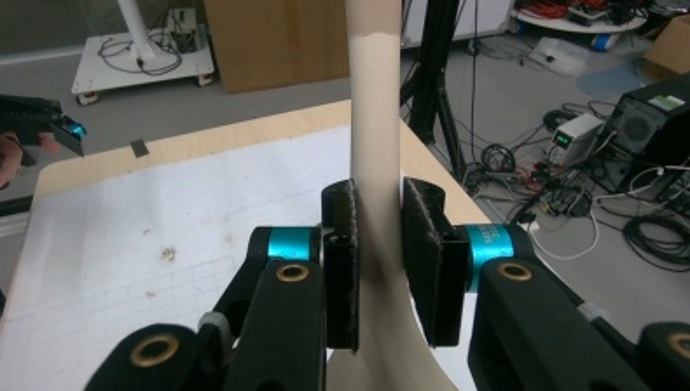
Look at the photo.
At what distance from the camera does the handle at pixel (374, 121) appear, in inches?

The depth is 3.9 inches.

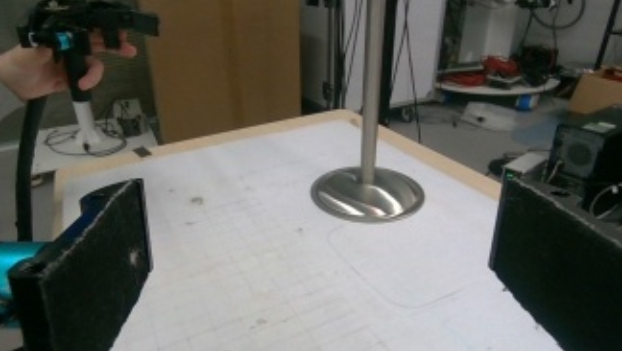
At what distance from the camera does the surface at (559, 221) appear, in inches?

The depth is 3.1 inches.

